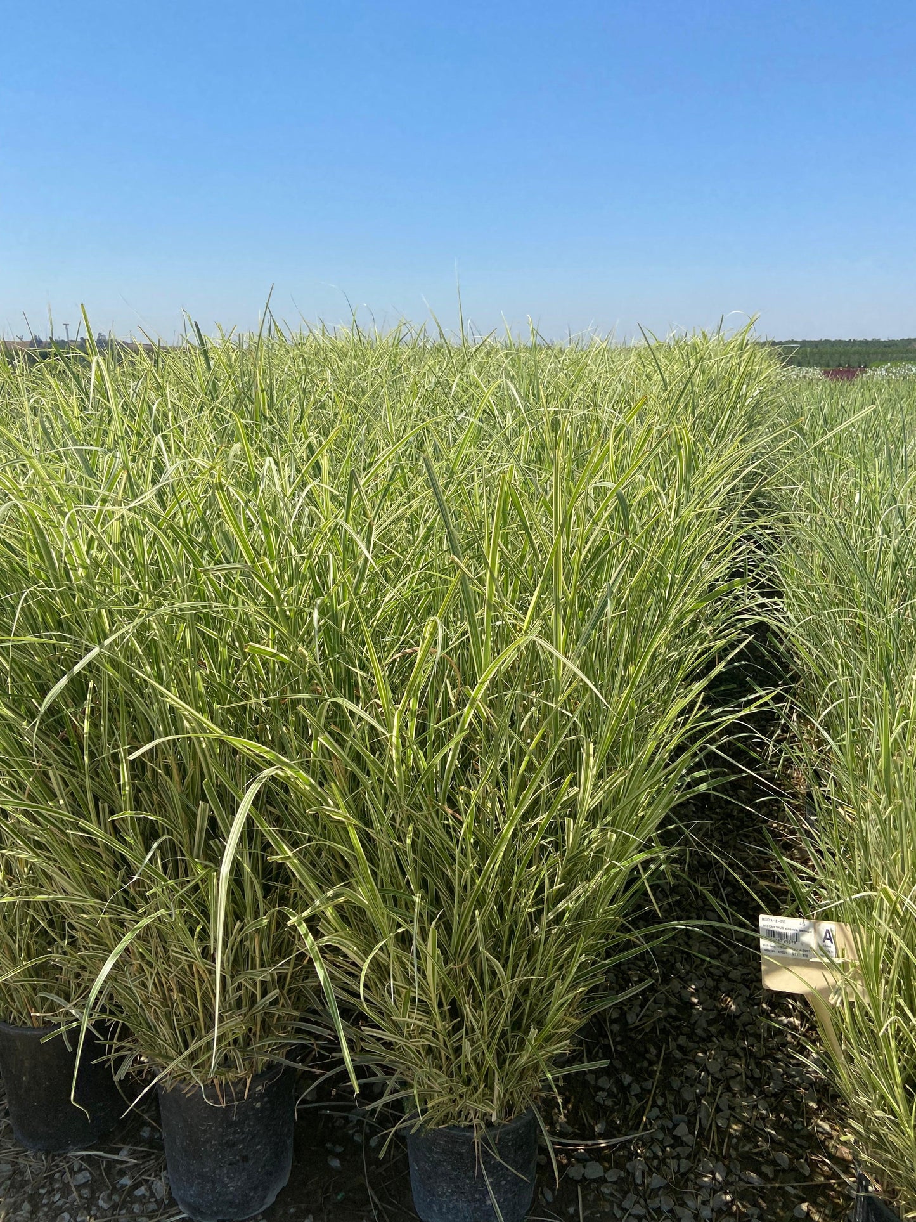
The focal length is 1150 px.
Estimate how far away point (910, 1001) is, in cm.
175.3
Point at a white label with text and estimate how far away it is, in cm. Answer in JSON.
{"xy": [798, 937], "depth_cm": 189.2}
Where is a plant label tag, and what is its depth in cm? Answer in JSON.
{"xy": [805, 954], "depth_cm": 189.7}
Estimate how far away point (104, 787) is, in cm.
187.2
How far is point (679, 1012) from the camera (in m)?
2.449
